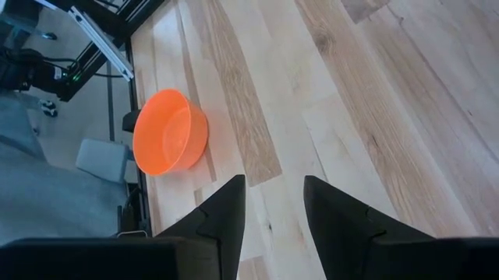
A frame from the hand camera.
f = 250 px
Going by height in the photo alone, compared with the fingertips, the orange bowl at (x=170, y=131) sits higher.
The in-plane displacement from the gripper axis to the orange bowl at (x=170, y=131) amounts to 13 cm to the left and 7 cm down.
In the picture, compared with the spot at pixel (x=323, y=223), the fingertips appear higher.
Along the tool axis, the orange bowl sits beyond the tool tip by 28 cm.
